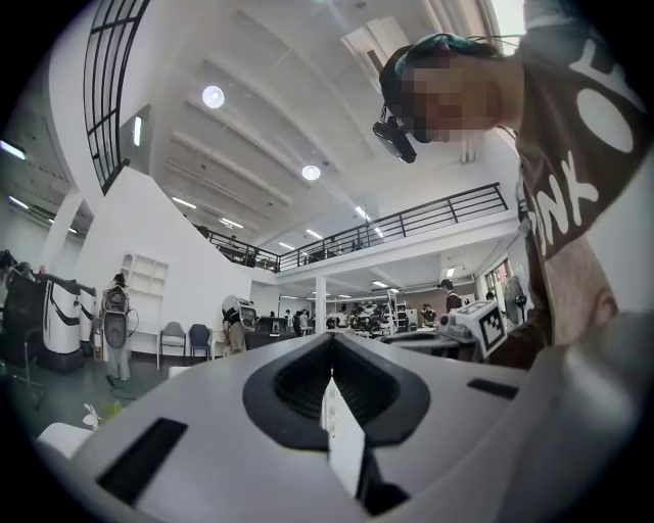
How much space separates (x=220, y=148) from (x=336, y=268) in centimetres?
473.1

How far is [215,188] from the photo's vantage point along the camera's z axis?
14.127ft

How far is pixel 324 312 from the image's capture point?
384.6 cm

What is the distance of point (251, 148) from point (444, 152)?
541.4cm

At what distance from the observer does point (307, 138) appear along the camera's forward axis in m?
3.410

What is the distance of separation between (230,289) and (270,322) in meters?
2.621

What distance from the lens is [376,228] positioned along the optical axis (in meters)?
3.900

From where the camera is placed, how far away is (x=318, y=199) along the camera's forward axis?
198.16 inches

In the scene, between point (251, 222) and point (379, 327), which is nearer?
point (379, 327)

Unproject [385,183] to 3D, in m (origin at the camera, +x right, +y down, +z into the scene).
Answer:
(1.781, -2.395, 4.356)

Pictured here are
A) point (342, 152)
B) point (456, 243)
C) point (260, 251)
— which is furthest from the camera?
point (260, 251)

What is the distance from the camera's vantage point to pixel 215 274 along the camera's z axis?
3.014 m

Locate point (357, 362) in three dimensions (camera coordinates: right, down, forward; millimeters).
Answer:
(15, 55, 74)

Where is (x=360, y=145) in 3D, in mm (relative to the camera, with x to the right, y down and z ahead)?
(868, -3148, 3619)

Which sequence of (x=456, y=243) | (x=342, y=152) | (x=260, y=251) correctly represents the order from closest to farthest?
1. (x=456, y=243)
2. (x=342, y=152)
3. (x=260, y=251)

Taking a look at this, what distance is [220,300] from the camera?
299.0 cm

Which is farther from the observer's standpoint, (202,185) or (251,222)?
(251,222)

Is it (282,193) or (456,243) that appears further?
(282,193)

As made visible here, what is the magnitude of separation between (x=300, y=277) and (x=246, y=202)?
342.4 centimetres

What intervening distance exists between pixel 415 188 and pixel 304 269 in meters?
4.033

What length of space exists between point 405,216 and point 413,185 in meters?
1.208

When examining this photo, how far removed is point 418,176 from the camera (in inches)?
154.33

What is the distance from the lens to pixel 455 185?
3.309m
